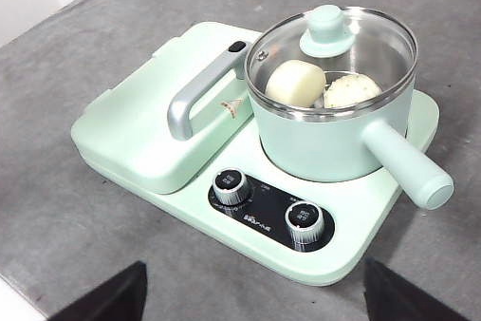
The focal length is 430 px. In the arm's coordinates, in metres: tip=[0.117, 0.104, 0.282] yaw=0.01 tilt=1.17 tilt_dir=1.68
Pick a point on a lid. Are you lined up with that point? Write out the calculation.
Lid: pixel (333, 40)
Going straight down, the gripper lands: below the picture
Gap right in the picture ≈ 0.050 m
Gap up in the picture ≈ 0.280 m
Picture right, in the arm's axes = (cos(yaw), sin(yaw)) = (cos(0.01), sin(0.01)) = (1.000, 0.010)
Picture up, in the arm's axes = (-sin(yaw), cos(yaw)) = (-0.010, 1.000)
Move = gap right · picture right + gap up · picture up = 0.050 · (1.000, 0.010) + 0.280 · (-0.010, 1.000) = (0.047, 0.281) m
Goal = tip + move = (0.117, 0.104) + (0.047, 0.281) = (0.164, 0.385) m
Length of the move = √(0.047² + 0.281²) = 0.285 m
Lined up (within 0.02 m)? 0.285 ≥ 0.02, so no
